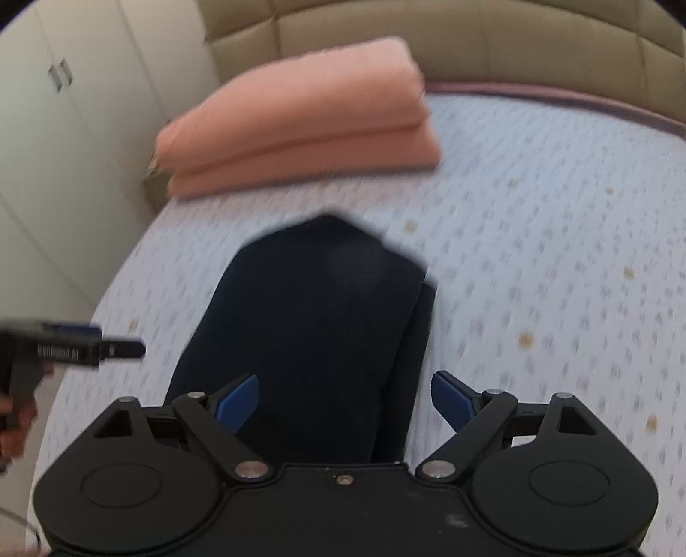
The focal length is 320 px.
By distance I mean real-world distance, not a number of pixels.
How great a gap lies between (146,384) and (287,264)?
257 mm

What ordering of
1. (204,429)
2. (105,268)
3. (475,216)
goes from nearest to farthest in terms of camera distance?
(204,429), (475,216), (105,268)

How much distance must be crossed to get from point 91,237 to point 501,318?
155.8 centimetres

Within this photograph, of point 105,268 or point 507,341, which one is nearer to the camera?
point 507,341

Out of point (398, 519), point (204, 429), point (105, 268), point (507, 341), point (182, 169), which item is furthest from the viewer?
point (105, 268)

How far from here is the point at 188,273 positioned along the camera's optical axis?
1.588 feet

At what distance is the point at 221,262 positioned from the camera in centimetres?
48.3

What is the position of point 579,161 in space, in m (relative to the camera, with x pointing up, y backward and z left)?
(0.291, -0.503, -0.489)

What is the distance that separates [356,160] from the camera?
0.55 meters

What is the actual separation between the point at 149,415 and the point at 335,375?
0.18m

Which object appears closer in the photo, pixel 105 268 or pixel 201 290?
pixel 201 290

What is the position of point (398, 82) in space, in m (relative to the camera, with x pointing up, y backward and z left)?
(0.378, -0.463, -0.085)

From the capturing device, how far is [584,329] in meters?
0.29

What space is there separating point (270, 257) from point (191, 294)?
0.18m

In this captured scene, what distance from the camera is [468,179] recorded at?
1.650ft

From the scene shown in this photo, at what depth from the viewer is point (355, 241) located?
1.152ft

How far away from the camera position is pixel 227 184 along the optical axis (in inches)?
24.43

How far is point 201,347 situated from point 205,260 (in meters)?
0.25

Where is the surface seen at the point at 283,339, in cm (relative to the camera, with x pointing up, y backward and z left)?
(-3.8, -28.6, 6.0)

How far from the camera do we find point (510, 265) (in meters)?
0.37

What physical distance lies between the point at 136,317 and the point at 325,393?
0.39 metres

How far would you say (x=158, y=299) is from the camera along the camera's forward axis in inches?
18.07

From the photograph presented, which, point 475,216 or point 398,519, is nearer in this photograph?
point 398,519
